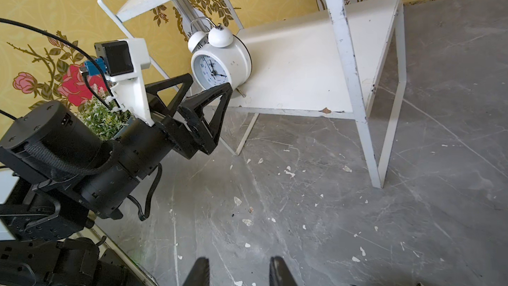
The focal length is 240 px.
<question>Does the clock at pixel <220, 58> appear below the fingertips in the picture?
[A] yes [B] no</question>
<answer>[B] no</answer>
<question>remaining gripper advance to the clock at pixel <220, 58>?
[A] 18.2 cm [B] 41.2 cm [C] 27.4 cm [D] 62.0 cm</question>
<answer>[C] 27.4 cm</answer>
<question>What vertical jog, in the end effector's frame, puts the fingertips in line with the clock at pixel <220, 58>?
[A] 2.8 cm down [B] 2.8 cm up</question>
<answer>[B] 2.8 cm up</answer>
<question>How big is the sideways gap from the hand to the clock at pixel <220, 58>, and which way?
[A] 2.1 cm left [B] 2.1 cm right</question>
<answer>[A] 2.1 cm left</answer>
